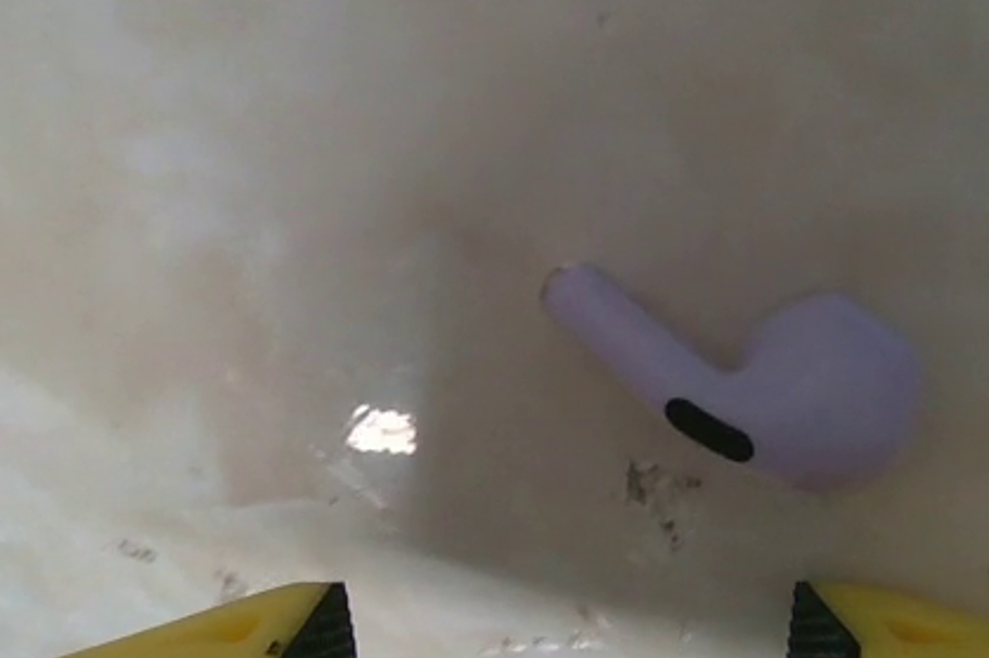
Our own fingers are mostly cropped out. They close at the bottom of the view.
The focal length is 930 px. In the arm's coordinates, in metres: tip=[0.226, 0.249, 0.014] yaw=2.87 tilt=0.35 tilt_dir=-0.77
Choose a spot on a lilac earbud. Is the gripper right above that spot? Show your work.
Lilac earbud: pixel (822, 396)
Going straight down, the gripper lands at: (590, 597)
Error right in the image ≈ 0.022 m
Error up in the image ≈ 0.026 m
Image right, in the arm's axes = (cos(yaw), sin(yaw)) = (cos(2.87), sin(2.87)) = (-0.963, 0.268)
Image up, in the arm's axes = (-sin(yaw), cos(yaw)) = (-0.268, -0.963)
Move = error right × image right + error up × image up = 0.022 × (-0.963, 0.268) + 0.026 × (-0.268, -0.963) = (-0.028, -0.019) m
Target = tip + move = (0.226, 0.249) + (-0.028, -0.019) = (0.198, 0.230) m
Length of the move = √((-0.028)² + (-0.019)²) = 0.034 m
Lined up (within 0.02 m)? 0.034 ≥ 0.02, so no
